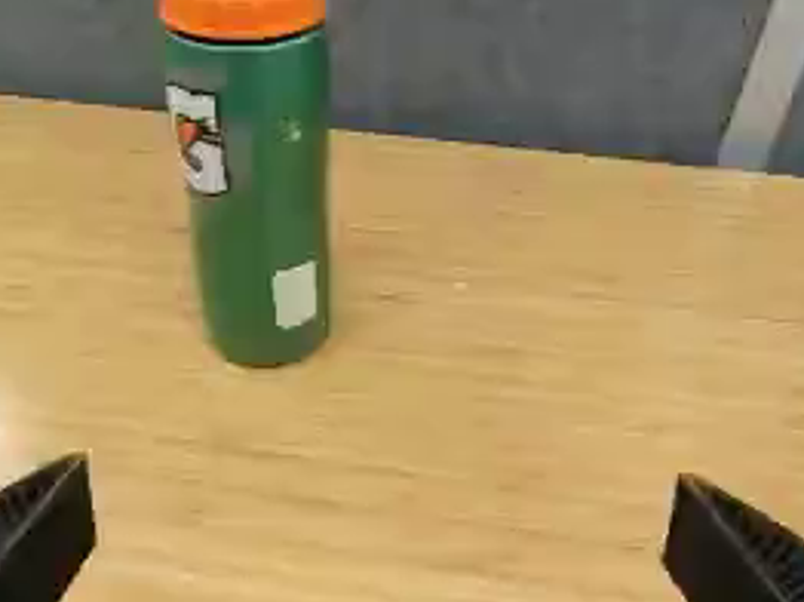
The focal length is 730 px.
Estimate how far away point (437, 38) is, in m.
0.615
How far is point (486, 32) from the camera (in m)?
0.606
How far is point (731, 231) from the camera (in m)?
0.546
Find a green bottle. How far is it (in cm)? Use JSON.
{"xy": [237, 4], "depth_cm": 29.6}
